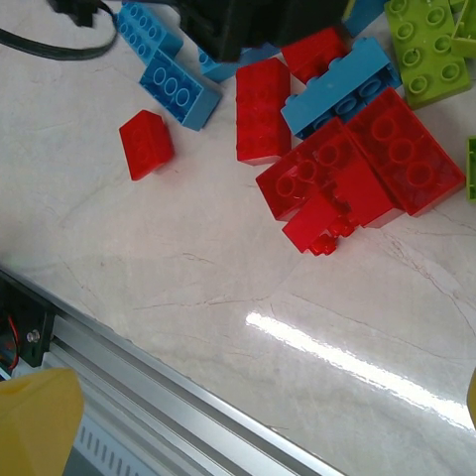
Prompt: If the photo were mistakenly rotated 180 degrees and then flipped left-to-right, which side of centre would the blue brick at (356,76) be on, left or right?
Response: right

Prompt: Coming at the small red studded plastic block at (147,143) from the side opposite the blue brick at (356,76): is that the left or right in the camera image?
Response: left

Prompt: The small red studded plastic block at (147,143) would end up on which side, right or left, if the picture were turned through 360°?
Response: left

